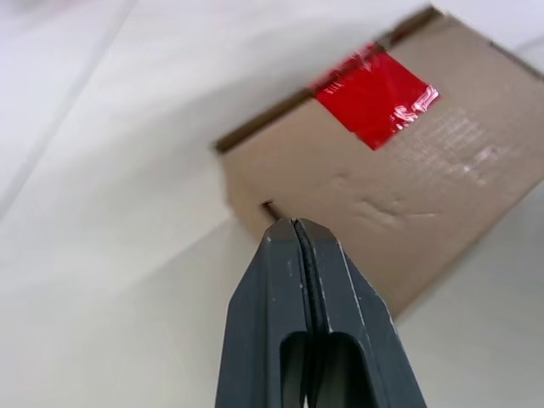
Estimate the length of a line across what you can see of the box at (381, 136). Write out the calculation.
Actual size ≈ 9.0 cm
Edges: (325, 76), (478, 240)
Size in the image = √((478 - 325)² + (240 - 76)²) = 224 px
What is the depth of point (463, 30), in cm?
15.5
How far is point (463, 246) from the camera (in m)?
0.110
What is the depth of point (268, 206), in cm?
12.4
